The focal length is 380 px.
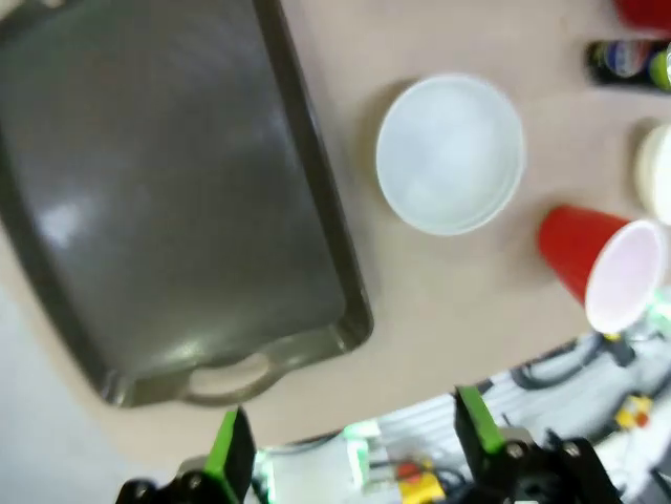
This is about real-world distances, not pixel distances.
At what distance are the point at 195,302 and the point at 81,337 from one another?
124 millimetres

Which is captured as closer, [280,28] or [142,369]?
[280,28]

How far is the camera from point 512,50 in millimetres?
282

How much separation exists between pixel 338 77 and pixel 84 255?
0.811ft

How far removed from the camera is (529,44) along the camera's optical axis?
0.927ft

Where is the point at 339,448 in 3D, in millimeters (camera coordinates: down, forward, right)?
(342, 634, 22)

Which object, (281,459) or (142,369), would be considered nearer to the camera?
(142,369)

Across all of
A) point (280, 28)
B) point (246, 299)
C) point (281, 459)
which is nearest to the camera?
point (280, 28)

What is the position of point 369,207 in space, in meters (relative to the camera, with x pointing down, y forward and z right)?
(-0.044, 0.314, 0.035)

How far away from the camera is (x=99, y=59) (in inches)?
8.30

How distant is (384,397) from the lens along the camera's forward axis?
40.9cm

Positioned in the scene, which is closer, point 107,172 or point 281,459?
point 107,172

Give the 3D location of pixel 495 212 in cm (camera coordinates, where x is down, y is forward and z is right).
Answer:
(-4.3, 32.1, 15.2)

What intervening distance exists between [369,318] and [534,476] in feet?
0.826

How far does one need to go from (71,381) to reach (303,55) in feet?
1.238

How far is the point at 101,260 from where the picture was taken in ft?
0.895

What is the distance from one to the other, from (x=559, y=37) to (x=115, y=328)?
1.667 ft

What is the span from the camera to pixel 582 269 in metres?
0.268

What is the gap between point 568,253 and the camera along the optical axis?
29.5cm

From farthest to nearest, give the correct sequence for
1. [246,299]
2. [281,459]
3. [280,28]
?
[281,459]
[246,299]
[280,28]

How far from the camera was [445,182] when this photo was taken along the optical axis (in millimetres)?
316

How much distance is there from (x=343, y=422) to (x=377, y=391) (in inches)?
2.23

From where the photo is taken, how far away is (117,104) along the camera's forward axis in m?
0.228
